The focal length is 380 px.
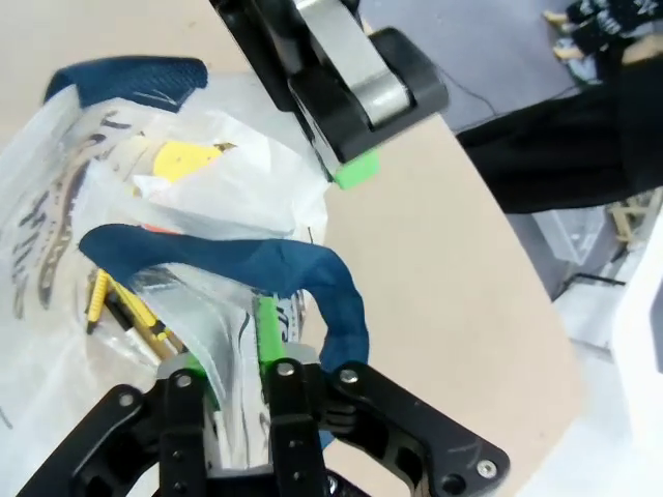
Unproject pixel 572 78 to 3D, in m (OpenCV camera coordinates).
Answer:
(1.249, -0.924, 1.519)

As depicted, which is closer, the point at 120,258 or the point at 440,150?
the point at 120,258

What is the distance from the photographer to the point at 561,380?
1.507 feet

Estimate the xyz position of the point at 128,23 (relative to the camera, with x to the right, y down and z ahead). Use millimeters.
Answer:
(-232, -266, 328)

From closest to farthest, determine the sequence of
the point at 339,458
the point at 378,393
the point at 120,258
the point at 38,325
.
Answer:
the point at 378,393, the point at 120,258, the point at 38,325, the point at 339,458

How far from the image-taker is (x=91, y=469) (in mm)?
68

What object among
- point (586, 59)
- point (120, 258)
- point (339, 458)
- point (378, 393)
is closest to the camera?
point (378, 393)

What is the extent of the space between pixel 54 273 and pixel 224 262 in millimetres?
249

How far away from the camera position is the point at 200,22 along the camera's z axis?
34.4 centimetres

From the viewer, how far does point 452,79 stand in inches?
54.68

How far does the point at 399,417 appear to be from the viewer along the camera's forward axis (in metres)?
0.09

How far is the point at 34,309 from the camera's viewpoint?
27.3 centimetres

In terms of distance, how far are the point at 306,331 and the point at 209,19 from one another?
35.9 centimetres

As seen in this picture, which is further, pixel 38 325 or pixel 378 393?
pixel 38 325

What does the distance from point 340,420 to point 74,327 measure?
0.31m

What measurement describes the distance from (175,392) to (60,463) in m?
0.04

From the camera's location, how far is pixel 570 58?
151.4 cm

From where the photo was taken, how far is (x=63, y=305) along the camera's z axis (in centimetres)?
28.8

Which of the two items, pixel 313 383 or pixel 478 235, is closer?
pixel 313 383

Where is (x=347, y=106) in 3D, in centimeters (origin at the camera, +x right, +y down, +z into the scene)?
(0.5, -5.1, 12.2)

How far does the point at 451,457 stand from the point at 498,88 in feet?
5.63

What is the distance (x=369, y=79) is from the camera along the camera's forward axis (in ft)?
0.39

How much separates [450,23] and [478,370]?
1.54 meters
